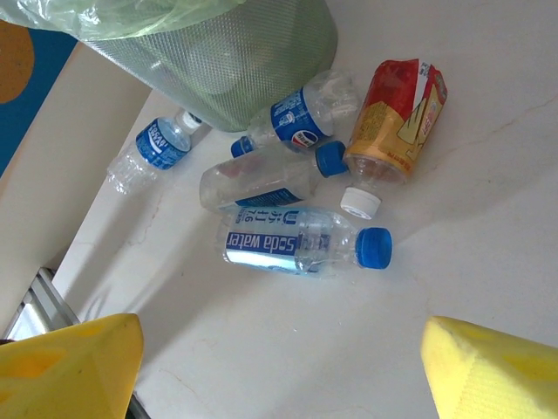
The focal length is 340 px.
* **depth to the table at 488,227:** 25.6 cm
* **depth at pixel 436,164:** 29.5 cm
* **distance camera to the orange-brown bottle at 397,122:** 26.9 cm
* **pixel 556,285 depth estimate:** 22.2 cm
